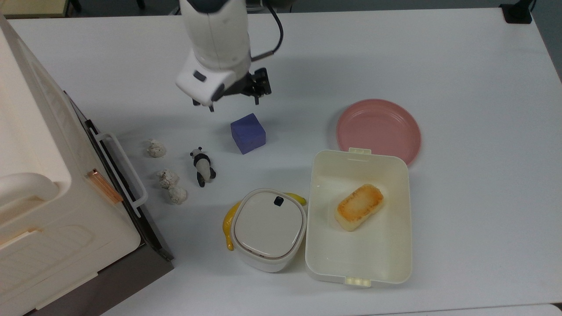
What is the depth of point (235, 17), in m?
0.501
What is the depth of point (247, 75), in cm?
67.8
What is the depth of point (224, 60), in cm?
57.4
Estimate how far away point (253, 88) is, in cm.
74.7
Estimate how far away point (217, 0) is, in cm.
47.4
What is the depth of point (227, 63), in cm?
58.0
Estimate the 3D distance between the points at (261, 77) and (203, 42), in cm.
19.5
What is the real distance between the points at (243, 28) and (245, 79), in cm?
14.5
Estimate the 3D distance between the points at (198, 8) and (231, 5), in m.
0.040
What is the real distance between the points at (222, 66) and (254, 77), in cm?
13.4
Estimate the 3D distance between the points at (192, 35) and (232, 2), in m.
0.079
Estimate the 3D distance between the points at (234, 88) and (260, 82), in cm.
7.0
